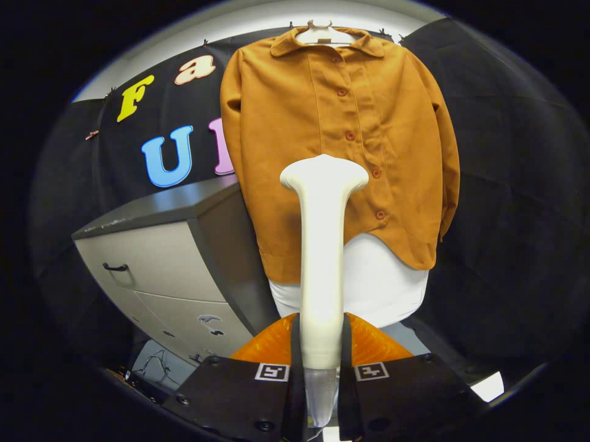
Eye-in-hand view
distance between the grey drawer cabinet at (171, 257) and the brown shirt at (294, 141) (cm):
27.8
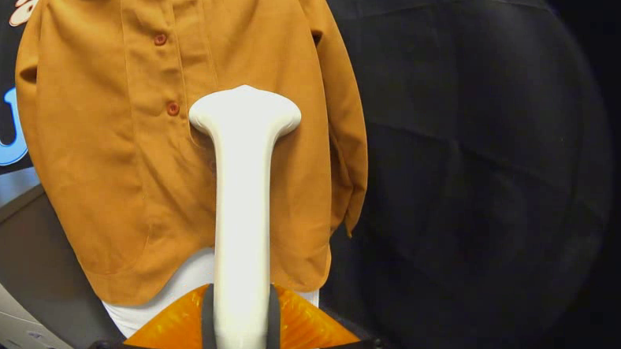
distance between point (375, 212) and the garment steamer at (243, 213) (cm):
68.3
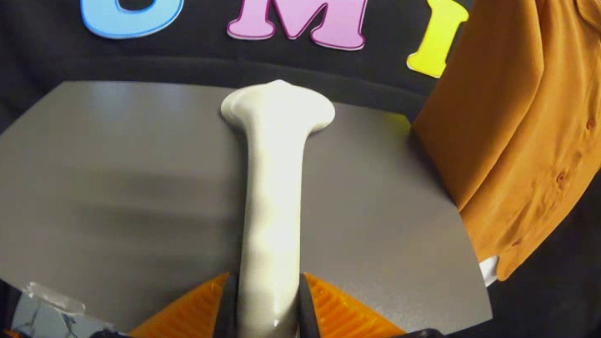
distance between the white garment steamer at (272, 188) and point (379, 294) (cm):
11.0
